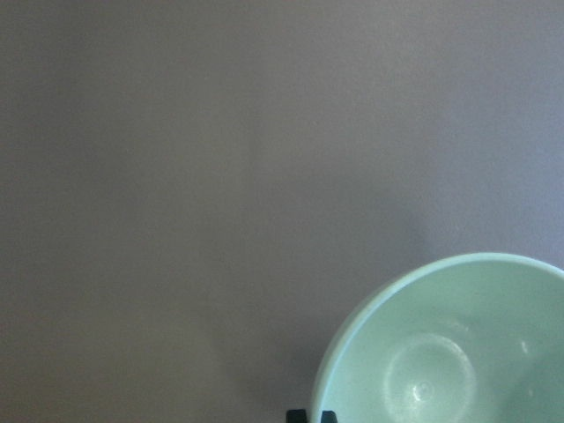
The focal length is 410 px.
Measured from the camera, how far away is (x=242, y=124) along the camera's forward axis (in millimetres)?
229

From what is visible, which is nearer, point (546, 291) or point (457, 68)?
point (546, 291)

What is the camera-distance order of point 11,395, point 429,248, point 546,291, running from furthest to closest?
1. point 429,248
2. point 11,395
3. point 546,291

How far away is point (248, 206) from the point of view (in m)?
0.23

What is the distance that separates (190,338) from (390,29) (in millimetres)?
214

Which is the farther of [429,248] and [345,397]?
[429,248]

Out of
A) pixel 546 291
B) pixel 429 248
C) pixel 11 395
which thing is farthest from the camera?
pixel 429 248

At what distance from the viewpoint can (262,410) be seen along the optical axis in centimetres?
21.8

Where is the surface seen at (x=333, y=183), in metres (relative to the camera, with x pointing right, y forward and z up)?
(0.029, 0.235, 0.017)

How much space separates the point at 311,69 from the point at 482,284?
14.7cm

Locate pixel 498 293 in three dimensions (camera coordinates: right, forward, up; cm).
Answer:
(9.6, 18.1, -3.5)

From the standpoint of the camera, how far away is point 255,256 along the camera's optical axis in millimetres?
224

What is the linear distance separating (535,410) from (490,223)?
10.6 centimetres

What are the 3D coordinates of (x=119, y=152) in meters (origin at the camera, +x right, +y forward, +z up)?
(-0.086, 0.216, 0.033)

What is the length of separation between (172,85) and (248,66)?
0.04 m

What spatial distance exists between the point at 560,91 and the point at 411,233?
0.471ft

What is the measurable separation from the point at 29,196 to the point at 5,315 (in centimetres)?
5.9

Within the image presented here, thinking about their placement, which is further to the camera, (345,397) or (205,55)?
(205,55)

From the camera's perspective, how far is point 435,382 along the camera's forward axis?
20.0cm

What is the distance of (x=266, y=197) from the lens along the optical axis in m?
0.23

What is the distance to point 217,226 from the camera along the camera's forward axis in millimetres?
222

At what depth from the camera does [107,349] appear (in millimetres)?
208

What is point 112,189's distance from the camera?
0.21 meters
